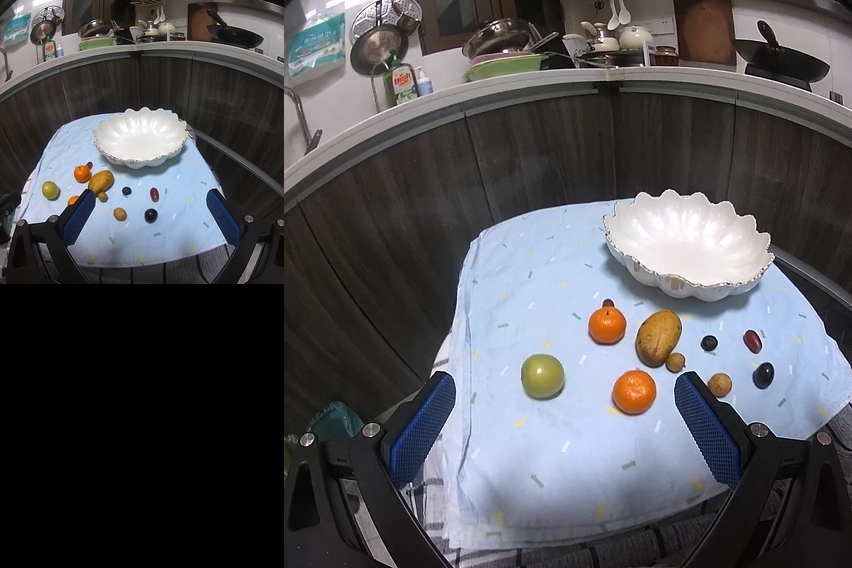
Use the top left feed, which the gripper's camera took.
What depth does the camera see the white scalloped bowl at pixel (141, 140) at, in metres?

0.447 m.

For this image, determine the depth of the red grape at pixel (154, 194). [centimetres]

27.5 cm.

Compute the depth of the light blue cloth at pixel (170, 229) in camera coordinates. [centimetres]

21.4 cm.

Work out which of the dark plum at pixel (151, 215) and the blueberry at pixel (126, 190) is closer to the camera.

The dark plum.

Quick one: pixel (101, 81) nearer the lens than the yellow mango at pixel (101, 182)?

No.

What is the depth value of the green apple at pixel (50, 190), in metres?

0.260 m.

